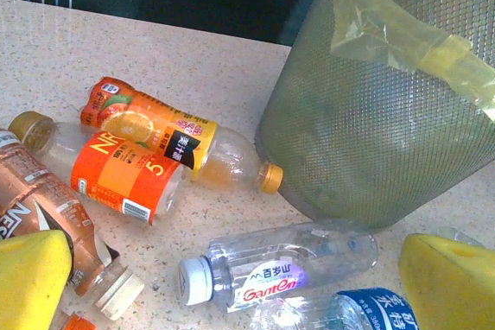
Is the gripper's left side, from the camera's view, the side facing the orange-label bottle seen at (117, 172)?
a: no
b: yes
b
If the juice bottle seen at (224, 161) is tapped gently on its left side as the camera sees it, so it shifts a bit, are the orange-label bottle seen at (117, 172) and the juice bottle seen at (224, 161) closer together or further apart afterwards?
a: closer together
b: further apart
b
